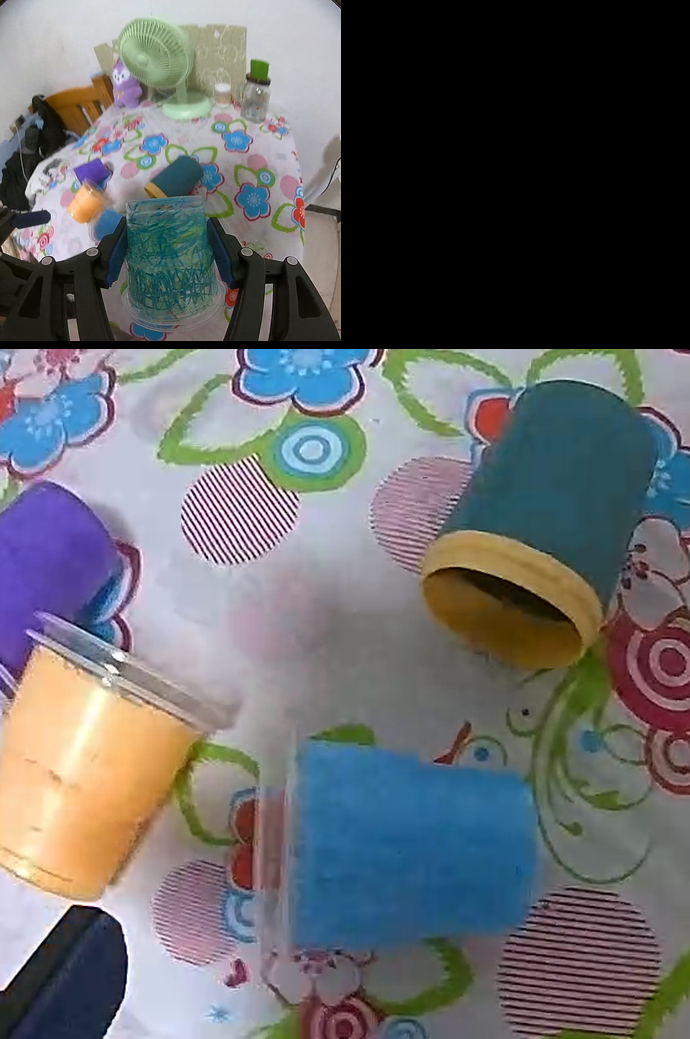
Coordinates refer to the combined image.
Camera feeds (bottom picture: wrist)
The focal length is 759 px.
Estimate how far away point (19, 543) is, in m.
0.250
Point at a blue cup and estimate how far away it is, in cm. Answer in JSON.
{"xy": [407, 846], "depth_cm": 20.9}
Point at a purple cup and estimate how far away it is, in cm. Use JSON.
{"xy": [19, 581], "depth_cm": 24.6}
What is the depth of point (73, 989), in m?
0.092
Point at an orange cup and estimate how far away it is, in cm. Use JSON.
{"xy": [80, 766], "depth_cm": 22.0}
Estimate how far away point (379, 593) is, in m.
0.305
